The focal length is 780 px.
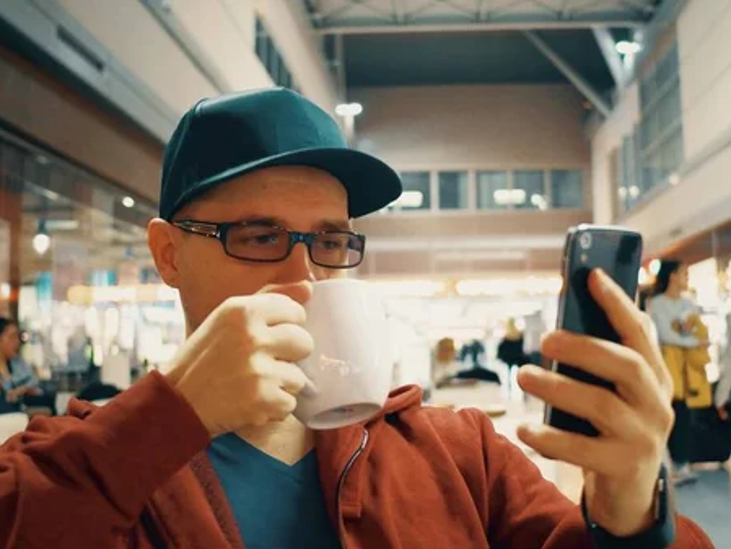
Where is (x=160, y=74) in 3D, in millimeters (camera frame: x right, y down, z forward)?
(-1921, -1879, 7396)

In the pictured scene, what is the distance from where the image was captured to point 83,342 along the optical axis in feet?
28.5

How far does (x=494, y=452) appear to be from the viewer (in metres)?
1.30

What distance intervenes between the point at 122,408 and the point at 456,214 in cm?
2138

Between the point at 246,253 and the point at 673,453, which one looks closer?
the point at 246,253

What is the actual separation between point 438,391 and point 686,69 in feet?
35.8

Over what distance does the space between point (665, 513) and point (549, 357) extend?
25 cm

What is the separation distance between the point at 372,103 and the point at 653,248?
30.6 ft

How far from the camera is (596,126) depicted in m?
20.8

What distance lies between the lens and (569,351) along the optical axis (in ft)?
2.38

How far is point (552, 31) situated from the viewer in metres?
18.2

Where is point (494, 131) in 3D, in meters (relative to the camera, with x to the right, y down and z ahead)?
(3.64, -4.06, 21.87)

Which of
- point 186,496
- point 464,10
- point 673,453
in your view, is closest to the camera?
point 186,496

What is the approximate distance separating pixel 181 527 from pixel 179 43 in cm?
749

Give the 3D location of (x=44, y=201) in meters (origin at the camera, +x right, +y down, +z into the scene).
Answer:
(-3.21, -0.73, 7.96)

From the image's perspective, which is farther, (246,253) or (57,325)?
(57,325)

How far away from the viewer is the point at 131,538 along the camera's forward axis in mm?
1075

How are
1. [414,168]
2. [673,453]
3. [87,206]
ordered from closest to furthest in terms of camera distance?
[673,453] < [87,206] < [414,168]

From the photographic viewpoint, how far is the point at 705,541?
946mm

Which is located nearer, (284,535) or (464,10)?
(284,535)

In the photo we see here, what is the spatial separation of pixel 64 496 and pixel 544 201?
71.8 feet

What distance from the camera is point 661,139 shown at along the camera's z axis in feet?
51.6

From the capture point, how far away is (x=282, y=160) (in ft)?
3.96
